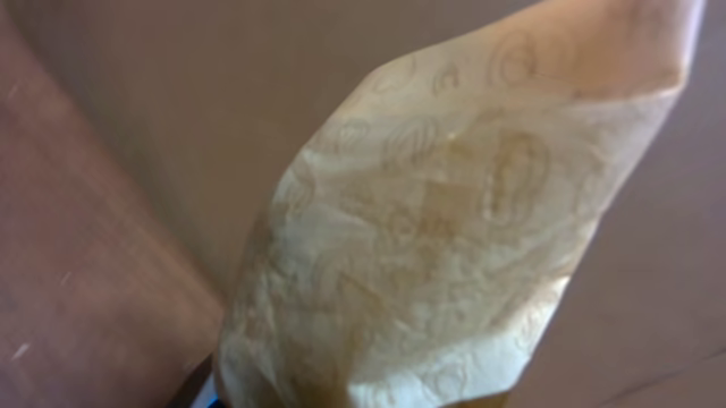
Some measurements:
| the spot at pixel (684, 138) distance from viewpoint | 16.4 centimetres |
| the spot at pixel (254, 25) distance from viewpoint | 23.9 centimetres |
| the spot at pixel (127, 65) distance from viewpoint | 28.4 centimetres |
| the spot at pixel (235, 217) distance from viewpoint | 26.5 centimetres |
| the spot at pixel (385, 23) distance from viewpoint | 20.7 centimetres |
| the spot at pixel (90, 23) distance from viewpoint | 29.3 centimetres |
